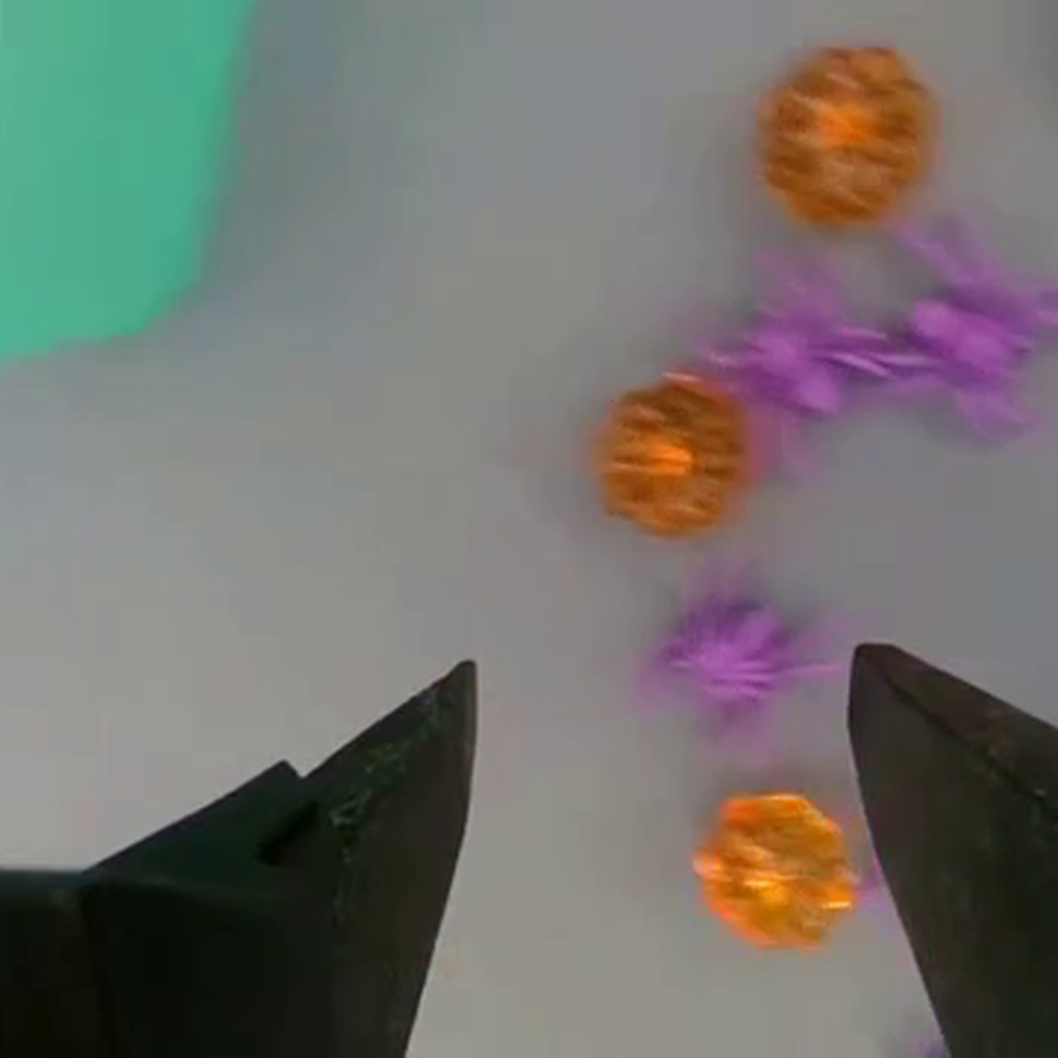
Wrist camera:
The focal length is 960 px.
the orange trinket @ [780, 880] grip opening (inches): 1.0
